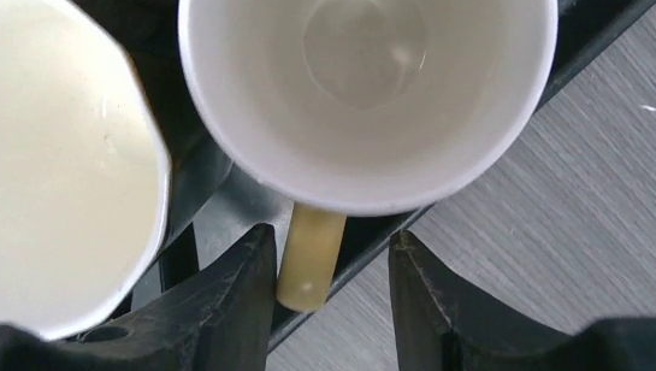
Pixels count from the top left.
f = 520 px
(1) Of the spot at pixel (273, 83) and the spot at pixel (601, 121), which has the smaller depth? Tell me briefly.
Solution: The spot at pixel (273, 83) is closest.
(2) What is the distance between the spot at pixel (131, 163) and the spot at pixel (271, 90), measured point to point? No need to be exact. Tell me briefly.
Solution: My estimate is 43 millimeters.
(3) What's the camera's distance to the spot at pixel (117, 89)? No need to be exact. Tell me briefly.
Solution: Roughly 107 millimeters.
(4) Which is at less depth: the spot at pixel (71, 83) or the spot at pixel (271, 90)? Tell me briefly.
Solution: The closer one is the spot at pixel (71, 83).
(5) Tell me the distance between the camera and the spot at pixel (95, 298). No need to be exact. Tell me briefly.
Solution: Roughly 118 millimeters from the viewpoint.
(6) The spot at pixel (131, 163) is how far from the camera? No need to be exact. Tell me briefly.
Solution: Close to 111 millimeters.
